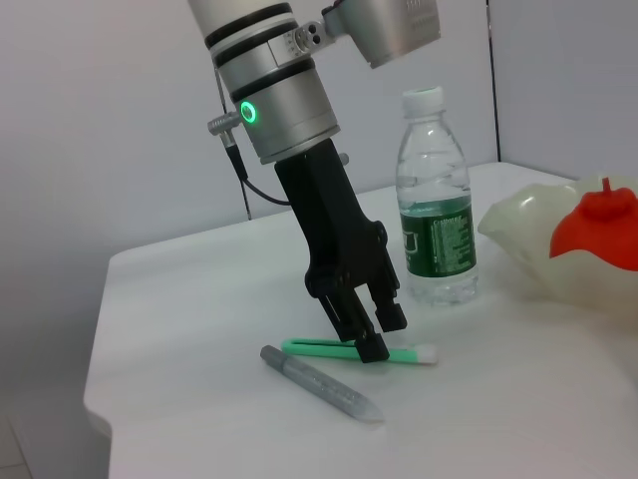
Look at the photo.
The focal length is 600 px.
Q1. How much more distant from the viewpoint is the spot at 27,204 than the spot at 272,342?
(a) 7.0 in (b) 11.4 in
A1. (b)

Q2. Is it more than 38 in from the camera to the spot at 478,249?
(a) No (b) Yes
A2. (a)

Q3. What distance is there between the spot at 478,249 and the spot at 343,382?
(a) 17.2 in (b) 10.2 in (c) 6.1 in
A3. (b)

Q4. Quick one: the spot at 421,300 or the spot at 202,188, which is farther out from the camera?
(a) the spot at 202,188 (b) the spot at 421,300
A4. (a)

Q5. The spot at 51,48 closer than 20 in to the lens?
(a) Yes (b) No
A5. (b)

